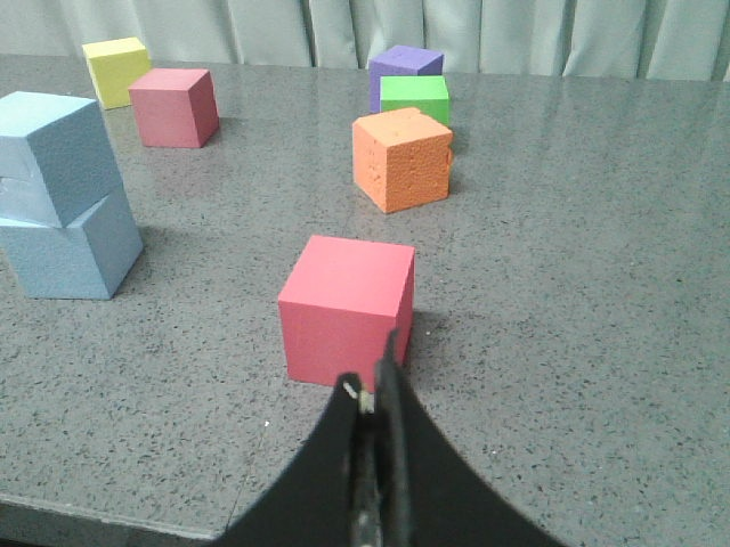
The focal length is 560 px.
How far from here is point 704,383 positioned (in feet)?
1.016

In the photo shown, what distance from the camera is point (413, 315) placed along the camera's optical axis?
0.359m

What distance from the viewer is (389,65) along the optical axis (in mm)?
586

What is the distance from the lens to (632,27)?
0.670m

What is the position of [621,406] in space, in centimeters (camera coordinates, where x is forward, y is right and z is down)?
(29.8, 13.7, 7.7)

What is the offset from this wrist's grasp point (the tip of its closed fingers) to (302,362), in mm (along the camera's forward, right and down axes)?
(190, -35, 24)

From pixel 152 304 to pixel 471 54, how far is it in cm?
53.4

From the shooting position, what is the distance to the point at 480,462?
0.897ft

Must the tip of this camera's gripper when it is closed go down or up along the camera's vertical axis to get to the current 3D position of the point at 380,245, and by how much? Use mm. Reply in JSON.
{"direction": "up", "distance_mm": 40}

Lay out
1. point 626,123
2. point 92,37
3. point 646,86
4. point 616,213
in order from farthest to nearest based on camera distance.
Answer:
point 92,37 → point 646,86 → point 626,123 → point 616,213

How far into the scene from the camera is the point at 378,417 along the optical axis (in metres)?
0.098

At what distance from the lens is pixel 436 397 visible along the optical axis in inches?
12.06

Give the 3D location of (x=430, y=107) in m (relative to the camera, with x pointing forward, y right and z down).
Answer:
(0.505, 0.062, -0.137)

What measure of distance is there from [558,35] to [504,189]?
1.047ft

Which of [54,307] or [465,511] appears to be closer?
[465,511]

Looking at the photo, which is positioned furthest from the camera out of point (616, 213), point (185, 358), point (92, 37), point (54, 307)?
point (92, 37)

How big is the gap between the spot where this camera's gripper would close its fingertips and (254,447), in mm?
187

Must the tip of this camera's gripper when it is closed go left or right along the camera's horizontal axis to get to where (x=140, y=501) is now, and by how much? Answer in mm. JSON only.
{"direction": "left", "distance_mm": 105}

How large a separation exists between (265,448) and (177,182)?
30.5cm

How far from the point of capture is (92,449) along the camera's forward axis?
285mm

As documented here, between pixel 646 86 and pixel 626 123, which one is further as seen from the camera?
pixel 646 86

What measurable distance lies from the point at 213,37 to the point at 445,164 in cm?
47.5

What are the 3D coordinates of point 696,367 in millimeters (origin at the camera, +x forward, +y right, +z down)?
(319, 188, 60)

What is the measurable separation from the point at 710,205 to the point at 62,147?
1.557 feet

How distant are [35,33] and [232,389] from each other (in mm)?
764

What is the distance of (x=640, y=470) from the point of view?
0.268 meters

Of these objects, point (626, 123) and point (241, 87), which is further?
point (241, 87)
